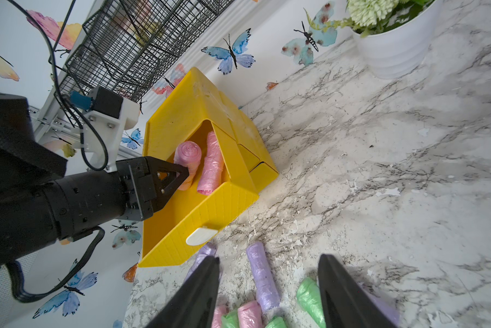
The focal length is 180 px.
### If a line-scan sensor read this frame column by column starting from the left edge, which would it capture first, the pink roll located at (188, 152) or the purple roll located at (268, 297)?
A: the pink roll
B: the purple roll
A

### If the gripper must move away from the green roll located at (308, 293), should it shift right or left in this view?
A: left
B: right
A

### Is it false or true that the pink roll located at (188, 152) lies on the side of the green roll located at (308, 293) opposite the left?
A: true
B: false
B

